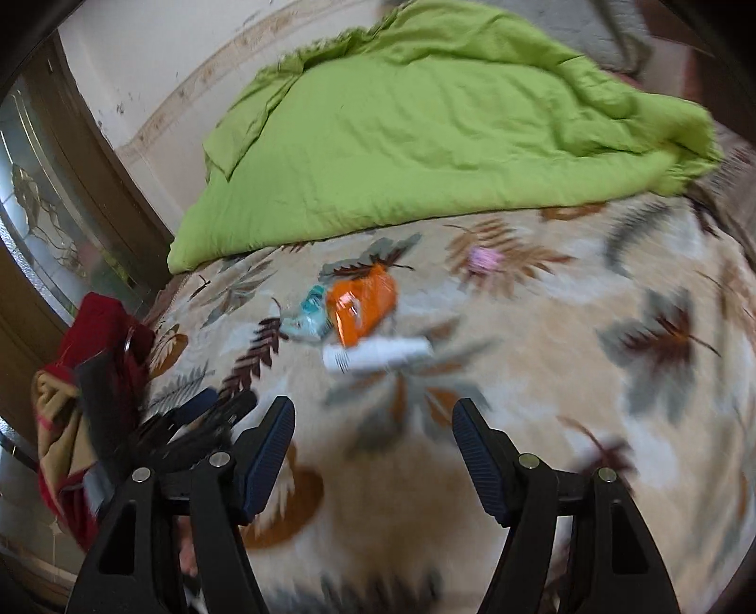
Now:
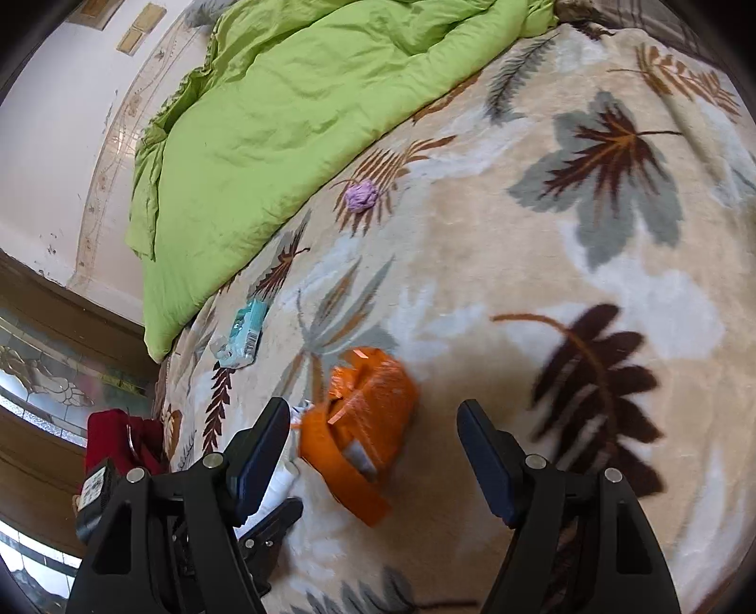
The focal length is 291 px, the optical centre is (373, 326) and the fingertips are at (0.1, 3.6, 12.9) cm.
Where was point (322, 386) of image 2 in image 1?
[402, 405]
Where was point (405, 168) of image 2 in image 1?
[532, 270]
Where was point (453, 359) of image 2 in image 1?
[525, 433]
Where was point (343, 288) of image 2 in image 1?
[444, 333]
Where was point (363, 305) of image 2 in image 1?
[459, 357]
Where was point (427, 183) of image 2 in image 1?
[546, 298]
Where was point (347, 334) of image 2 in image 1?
[440, 374]
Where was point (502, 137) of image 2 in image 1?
[606, 284]
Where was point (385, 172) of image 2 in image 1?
[507, 251]
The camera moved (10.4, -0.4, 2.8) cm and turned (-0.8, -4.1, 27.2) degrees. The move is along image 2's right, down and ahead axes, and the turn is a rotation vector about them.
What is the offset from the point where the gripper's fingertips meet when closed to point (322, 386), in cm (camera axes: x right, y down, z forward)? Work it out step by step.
Same point in image 1: (402, 405)
Lens distortion: small
Without the rotation = (402, 405) rotated by (0.8, 4.1, -27.2) degrees = (455, 375)
Disparity in x = 455 − 322 = 133 px
Pixels from centre = 455 − 373 = 82 px
Depth = (focal length × move right − pixels from centre × move ahead) ÷ disparity = (291 × 10.4 − 82 × 2.8) ÷ 133 = (3026.4 − 229.6) ÷ 133 = 2796.8 ÷ 133 = 21.0 cm
Right of the camera = (x − centre x) × depth ÷ focal length = (322 − 373) × 21.0 ÷ 291 = -3.7 cm
Down from the camera = (y − centre y) × depth ÷ focal length = (386 − 326) × 21.0 ÷ 291 = 4.3 cm
From the fingertips = (right, down, depth) − fingertips = (-3.7, 4.3, 21.0) − (0.1, 3.6, 12.9) = (-3.8, 0.7, 8.1) cm
Between the fingers? no
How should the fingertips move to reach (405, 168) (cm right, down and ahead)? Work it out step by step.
Same point in image 1: (532, 270)
Lens distortion: too large to triangulate
Depth ≈ 23.4 cm
Right of the camera ≈ 2.9 cm
Down from the camera ≈ -14.3 cm
From the fingertips = (right, down, depth) − fingertips = (2.9, -14.3, 23.4) − (0.1, 3.6, 12.9) = (2.8, -17.9, 10.5) cm
Between the fingers? no
